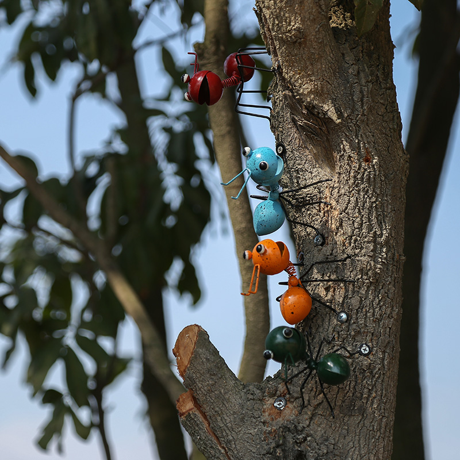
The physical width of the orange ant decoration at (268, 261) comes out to 75mm.
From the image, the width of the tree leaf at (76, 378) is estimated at 41mm.
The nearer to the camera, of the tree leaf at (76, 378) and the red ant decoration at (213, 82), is the red ant decoration.
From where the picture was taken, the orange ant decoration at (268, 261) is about 979mm away.
